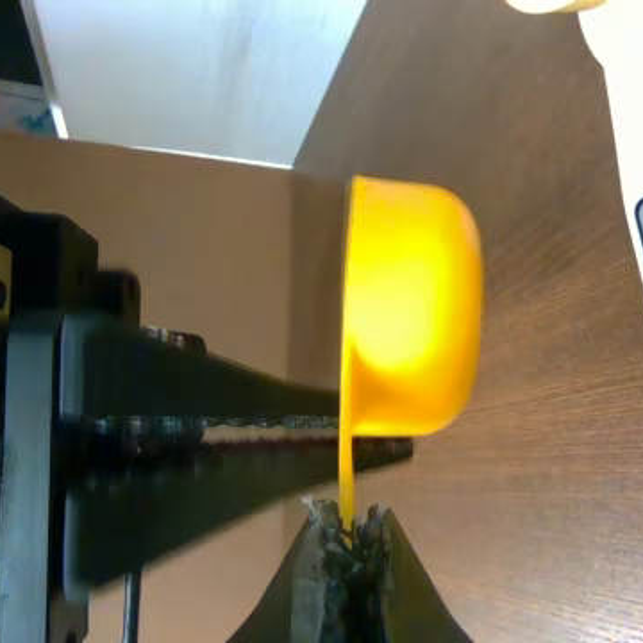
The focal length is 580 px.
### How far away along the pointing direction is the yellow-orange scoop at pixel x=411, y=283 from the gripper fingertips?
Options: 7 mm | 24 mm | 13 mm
24 mm

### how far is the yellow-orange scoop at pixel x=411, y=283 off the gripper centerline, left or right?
right: 9 mm

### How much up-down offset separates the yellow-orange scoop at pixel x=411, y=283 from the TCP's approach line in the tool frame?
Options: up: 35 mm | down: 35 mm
up: 35 mm

